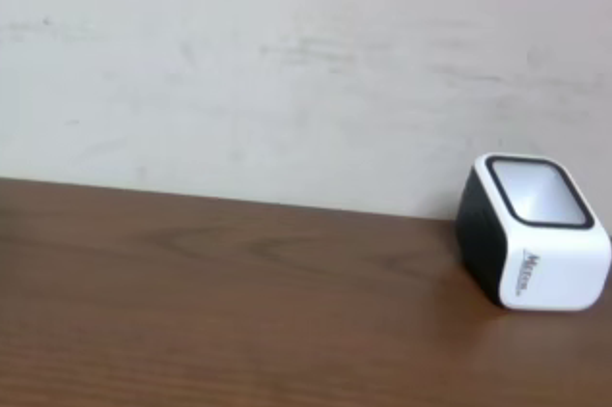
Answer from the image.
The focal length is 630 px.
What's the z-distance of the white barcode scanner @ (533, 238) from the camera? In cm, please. Roughly 46.6cm from the viewpoint.
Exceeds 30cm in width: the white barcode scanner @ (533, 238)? no
